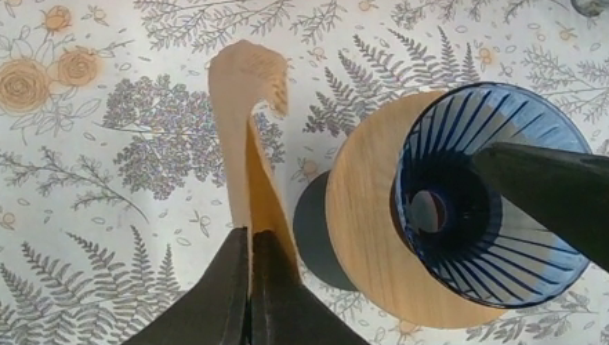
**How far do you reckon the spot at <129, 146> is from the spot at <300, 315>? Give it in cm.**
34.5 cm

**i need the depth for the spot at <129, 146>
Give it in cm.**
41.1 cm

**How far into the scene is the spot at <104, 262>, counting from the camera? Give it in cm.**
39.4 cm

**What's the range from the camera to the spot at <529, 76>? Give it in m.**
0.499 m

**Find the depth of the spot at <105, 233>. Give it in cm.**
39.7 cm

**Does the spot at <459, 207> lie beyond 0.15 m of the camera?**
Yes

